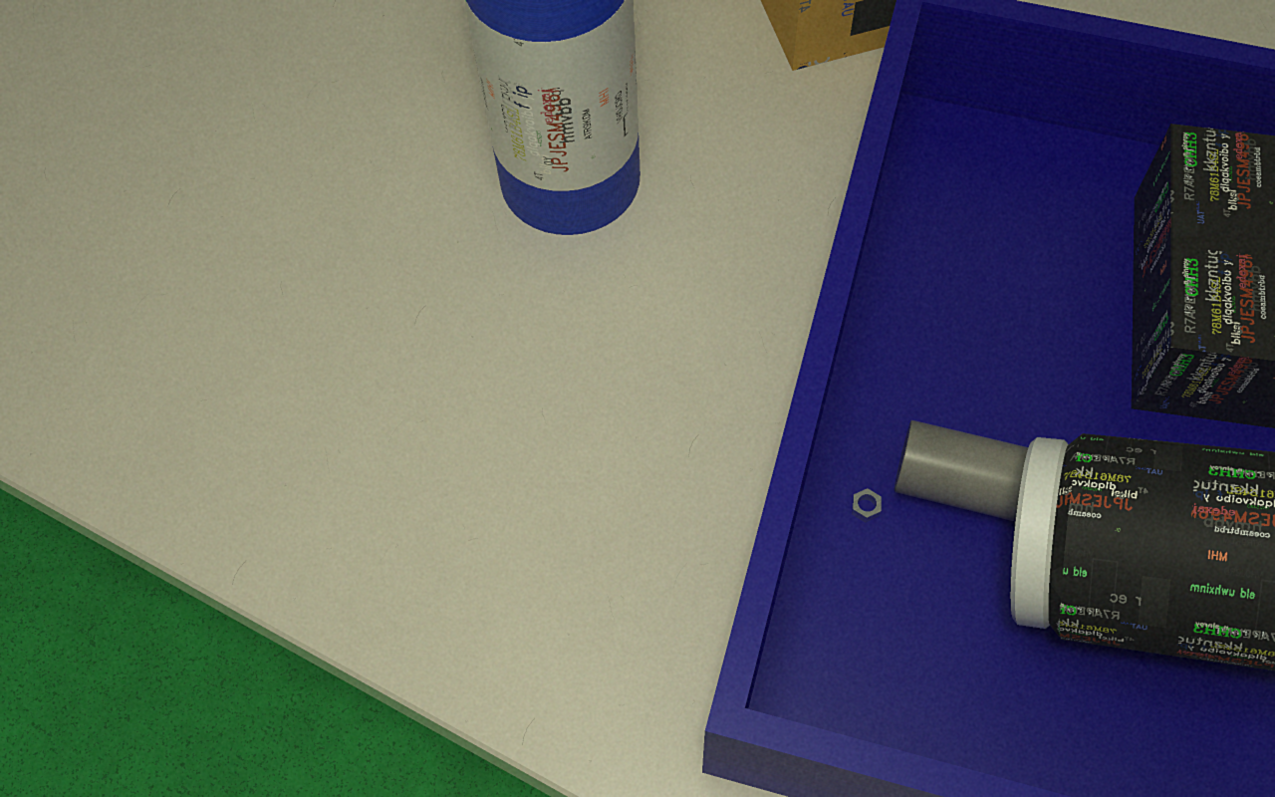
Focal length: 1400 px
In camera coordinates, the cylinder seen at (961, 470) has a depth of 0.636 meters.
The camera's distance to the nut seen at (870, 497) is greater than its distance to the point at (842, 782) by 0.105 meters.
The jar seen at (1148, 547) is at a depth of 0.538 meters.
